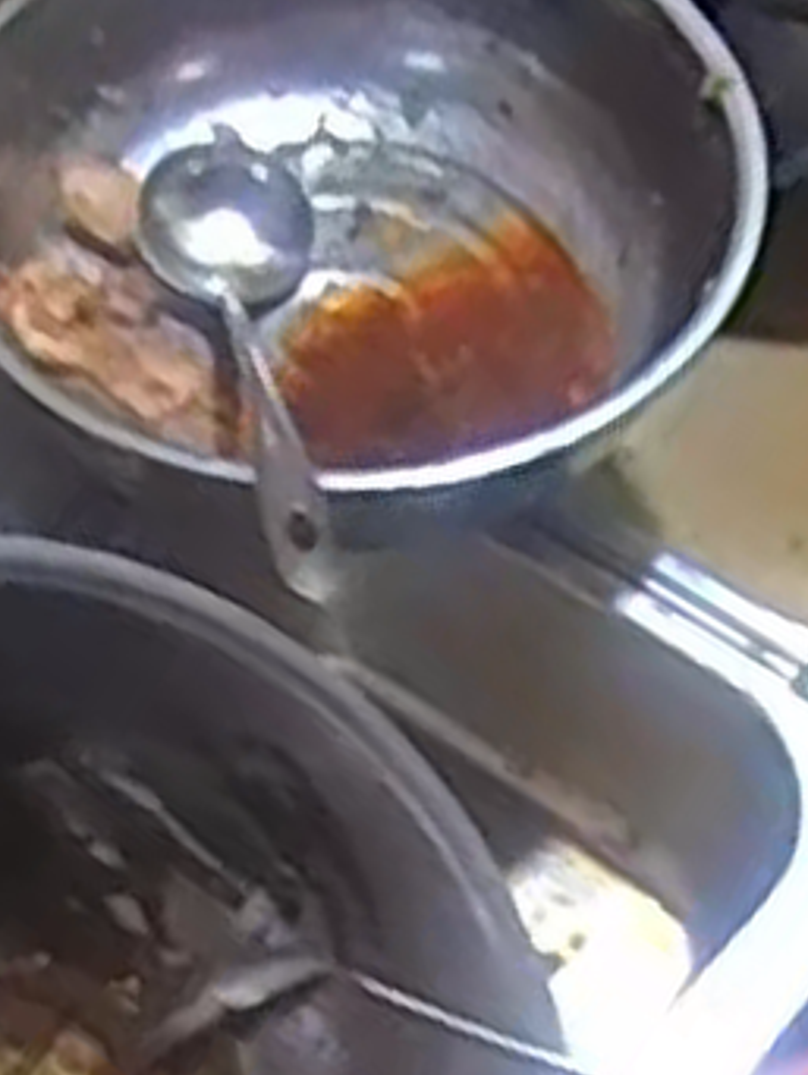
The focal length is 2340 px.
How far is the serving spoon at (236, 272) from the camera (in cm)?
72.6
